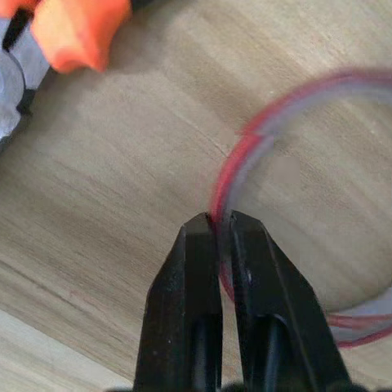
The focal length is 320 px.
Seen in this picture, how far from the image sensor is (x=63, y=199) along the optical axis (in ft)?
0.33

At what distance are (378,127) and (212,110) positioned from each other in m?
0.05

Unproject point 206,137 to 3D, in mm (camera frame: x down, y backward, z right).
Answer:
(-18, -100, 3)

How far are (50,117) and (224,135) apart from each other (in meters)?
0.05

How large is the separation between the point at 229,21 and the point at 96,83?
0.04 m

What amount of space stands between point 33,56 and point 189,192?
0.06m

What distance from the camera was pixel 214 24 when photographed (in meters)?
0.09

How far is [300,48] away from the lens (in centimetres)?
9.3

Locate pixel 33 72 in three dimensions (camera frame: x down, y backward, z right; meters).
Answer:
(-0.031, -0.080, -0.041)

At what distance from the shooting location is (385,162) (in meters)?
0.11

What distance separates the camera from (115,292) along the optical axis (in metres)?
0.11

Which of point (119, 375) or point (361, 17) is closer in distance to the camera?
point (361, 17)

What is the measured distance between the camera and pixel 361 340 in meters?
0.11

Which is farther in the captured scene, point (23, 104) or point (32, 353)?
point (32, 353)

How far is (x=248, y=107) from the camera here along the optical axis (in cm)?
9.8

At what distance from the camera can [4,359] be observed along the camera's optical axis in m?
0.12

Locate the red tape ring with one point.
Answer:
(391,318)
